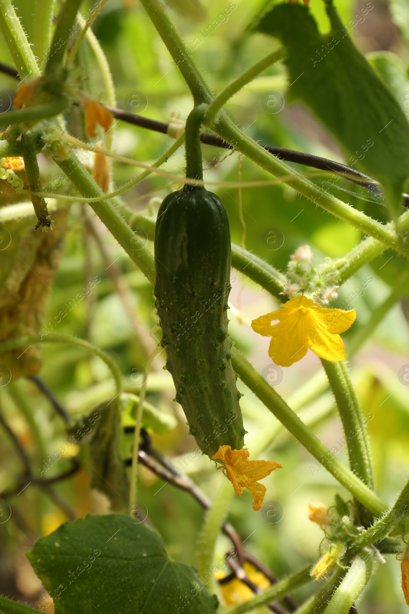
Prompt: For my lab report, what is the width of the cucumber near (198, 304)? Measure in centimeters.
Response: 2.7

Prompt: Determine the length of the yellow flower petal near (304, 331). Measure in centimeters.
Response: 3.8

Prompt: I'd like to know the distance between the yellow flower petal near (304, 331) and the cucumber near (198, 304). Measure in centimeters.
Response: 4.8

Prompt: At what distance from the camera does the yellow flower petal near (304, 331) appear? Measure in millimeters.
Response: 305

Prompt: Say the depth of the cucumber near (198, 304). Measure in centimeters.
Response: 28.7

